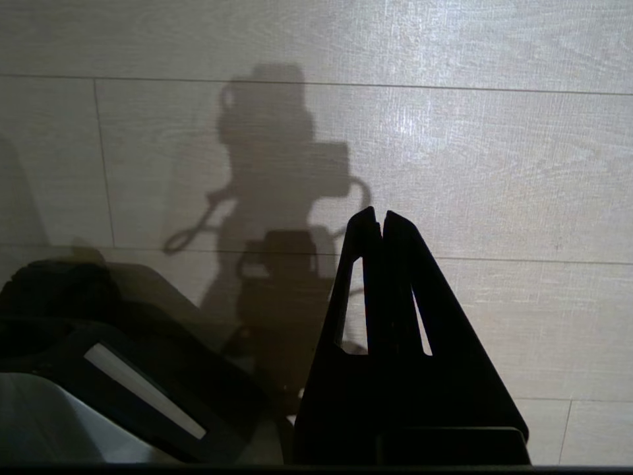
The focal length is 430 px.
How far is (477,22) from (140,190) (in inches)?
16.62

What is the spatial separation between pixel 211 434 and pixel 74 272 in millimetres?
279

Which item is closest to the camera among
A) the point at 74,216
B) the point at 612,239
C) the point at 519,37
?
the point at 519,37

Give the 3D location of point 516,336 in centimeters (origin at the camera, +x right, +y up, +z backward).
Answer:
(25.9, -12.8, -53.2)

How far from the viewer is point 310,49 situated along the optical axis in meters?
0.461

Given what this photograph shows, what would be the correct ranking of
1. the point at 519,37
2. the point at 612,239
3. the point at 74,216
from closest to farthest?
the point at 519,37, the point at 612,239, the point at 74,216

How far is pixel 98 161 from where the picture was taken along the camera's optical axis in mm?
514

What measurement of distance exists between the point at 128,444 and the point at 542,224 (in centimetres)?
47.0

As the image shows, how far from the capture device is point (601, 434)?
56.1 centimetres

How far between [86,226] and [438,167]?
426 millimetres

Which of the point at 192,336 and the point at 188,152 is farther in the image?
the point at 192,336

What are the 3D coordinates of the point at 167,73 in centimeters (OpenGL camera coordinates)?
(-16.2, 17.9, -48.1)

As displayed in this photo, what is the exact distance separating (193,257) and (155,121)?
0.163 m

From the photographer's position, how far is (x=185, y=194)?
0.517 m

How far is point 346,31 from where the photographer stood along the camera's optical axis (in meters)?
0.453

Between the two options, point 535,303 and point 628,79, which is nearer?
point 628,79

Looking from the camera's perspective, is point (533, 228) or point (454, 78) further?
point (533, 228)

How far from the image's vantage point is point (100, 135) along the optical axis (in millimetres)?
506

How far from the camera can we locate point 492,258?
0.507m

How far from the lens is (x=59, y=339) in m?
0.335

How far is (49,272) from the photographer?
0.516 metres

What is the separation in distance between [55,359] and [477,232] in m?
0.429

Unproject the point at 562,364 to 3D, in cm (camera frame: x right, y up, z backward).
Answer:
(32.4, -16.8, -53.7)
